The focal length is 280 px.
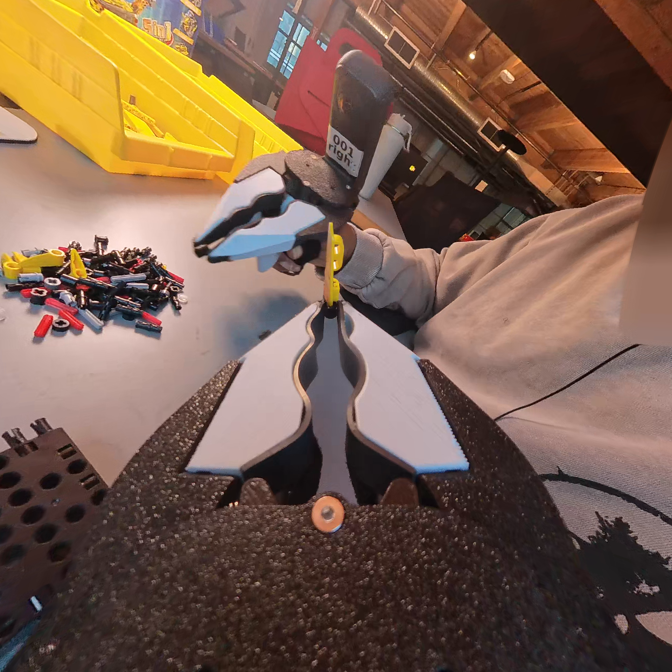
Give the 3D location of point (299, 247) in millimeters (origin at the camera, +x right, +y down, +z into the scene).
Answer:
(-32, -78, 249)

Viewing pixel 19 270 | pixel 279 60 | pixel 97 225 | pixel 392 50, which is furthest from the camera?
pixel 392 50

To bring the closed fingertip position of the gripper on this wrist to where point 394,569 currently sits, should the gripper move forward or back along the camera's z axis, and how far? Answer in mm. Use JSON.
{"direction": "back", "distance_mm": 107}

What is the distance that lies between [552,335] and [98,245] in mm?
387

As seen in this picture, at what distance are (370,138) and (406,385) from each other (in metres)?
0.229

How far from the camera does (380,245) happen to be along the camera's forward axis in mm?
380

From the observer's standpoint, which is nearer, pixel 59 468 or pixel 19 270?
pixel 59 468

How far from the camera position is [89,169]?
30.1 cm

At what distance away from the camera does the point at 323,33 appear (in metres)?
3.987

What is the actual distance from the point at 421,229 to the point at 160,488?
4.729 ft

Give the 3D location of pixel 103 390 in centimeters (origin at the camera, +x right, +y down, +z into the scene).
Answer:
(-13.4, 3.1, 16.2)

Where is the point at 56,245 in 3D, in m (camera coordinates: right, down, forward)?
(-0.210, -0.068, 0.212)

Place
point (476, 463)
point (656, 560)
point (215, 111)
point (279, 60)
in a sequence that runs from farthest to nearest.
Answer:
point (279, 60)
point (215, 111)
point (656, 560)
point (476, 463)

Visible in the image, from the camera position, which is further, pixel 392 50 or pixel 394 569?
pixel 392 50

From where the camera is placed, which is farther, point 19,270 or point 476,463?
point 19,270

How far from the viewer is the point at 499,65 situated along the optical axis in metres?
4.409

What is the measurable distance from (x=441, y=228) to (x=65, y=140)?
1.258 metres

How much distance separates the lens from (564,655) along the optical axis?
3.8 cm

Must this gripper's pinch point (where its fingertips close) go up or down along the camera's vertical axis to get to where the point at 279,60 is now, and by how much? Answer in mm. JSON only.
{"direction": "up", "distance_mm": 3700}

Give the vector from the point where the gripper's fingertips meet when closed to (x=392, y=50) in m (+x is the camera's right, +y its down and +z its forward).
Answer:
(0.977, -4.893, 4.689)

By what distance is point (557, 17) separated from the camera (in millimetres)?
2725

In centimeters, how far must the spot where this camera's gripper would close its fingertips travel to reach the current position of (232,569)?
12.0

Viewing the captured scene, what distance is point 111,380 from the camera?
6.63 inches

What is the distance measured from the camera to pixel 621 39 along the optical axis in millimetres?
2694

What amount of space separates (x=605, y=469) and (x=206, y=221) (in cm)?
45.0

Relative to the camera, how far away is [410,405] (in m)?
0.080

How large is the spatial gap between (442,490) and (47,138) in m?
0.469
